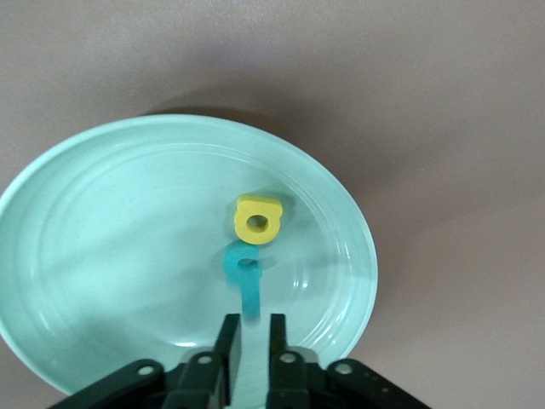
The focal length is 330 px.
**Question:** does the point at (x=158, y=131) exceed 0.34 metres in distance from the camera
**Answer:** no

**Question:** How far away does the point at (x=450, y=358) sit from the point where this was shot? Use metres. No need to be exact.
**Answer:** 0.25 metres

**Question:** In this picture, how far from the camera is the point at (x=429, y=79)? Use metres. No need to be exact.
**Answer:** 0.16 metres

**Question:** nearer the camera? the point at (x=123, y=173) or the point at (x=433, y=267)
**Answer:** the point at (x=123, y=173)

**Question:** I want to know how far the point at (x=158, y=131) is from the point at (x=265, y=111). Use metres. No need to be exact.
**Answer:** 0.05 metres

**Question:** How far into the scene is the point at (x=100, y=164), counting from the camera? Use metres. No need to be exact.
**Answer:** 0.15 metres

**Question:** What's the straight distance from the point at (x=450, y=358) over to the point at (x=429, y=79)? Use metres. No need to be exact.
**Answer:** 0.21 metres

